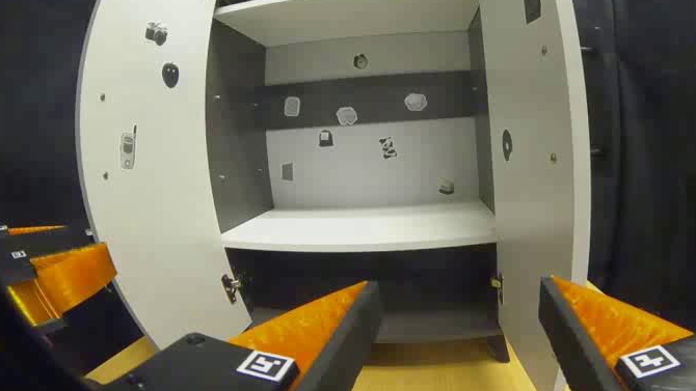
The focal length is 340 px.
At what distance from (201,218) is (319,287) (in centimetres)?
34.2

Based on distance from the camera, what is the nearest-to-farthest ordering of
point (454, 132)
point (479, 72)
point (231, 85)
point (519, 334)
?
1. point (519, 334)
2. point (479, 72)
3. point (231, 85)
4. point (454, 132)

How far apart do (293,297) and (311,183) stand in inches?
11.84

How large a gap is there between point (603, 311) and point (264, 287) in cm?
70.6

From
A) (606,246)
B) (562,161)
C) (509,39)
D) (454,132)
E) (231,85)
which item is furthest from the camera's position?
(606,246)

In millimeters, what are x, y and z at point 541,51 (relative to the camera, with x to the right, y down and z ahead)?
(150, -130, 206)

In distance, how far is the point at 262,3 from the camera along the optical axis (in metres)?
0.480

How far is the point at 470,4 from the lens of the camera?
47.0 centimetres

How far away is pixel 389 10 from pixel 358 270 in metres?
0.660

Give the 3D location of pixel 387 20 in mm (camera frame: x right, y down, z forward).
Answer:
(60, -394, 576)

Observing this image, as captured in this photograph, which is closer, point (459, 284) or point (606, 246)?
point (459, 284)

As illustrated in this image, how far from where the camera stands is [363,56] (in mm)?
692

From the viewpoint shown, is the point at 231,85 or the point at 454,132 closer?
the point at 231,85

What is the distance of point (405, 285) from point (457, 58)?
0.588m

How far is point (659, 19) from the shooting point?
19.65 inches

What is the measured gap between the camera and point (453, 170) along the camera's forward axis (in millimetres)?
704

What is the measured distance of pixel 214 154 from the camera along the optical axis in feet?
1.858

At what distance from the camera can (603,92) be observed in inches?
30.28

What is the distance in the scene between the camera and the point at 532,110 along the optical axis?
0.817 feet

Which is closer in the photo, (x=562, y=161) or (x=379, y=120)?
(x=562, y=161)

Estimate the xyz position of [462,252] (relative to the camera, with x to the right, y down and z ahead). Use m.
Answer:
(0.261, 0.160, 0.743)

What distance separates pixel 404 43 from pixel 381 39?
54 millimetres

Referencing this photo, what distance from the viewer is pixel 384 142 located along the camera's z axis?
28.51 inches
